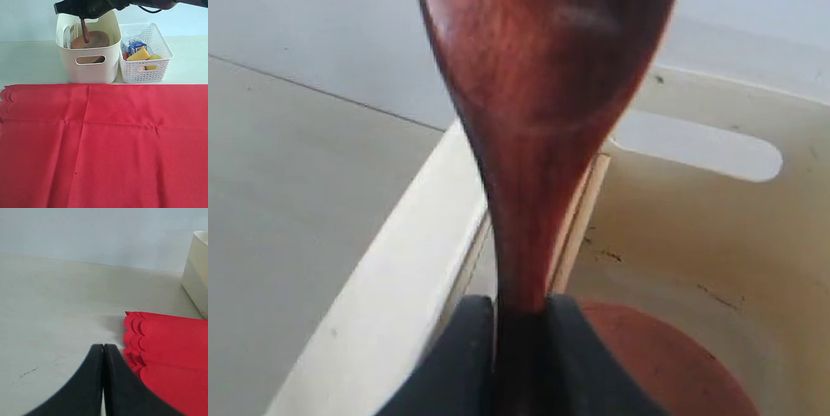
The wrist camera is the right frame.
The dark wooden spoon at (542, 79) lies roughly 5.4 cm from the fingertips.
